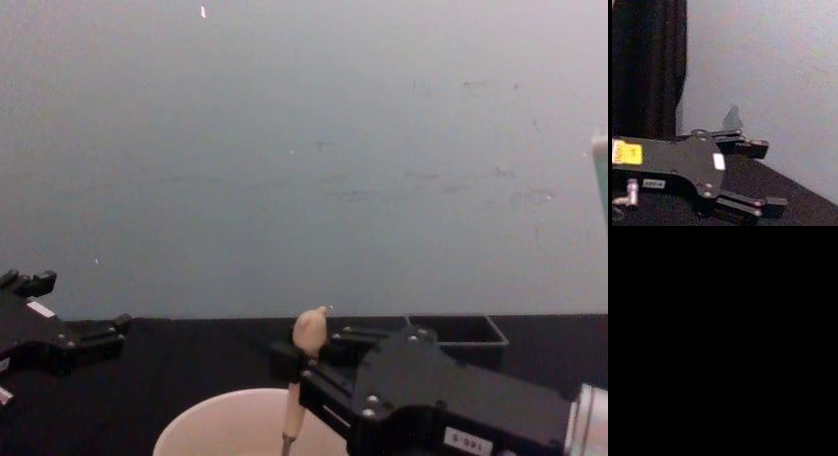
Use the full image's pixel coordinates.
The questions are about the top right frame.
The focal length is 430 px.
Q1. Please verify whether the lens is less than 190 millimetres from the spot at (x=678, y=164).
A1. No

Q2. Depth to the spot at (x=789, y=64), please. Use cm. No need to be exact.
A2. Maybe 70 centimetres.

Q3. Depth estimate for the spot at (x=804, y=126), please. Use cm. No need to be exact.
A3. Its depth is about 68 centimetres.

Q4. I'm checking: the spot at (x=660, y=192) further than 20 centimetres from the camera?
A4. Yes

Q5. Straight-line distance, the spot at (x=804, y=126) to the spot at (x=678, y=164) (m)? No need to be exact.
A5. Straight line: 0.36 metres.

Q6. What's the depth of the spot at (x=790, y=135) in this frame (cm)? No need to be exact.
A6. It's 71 centimetres away.

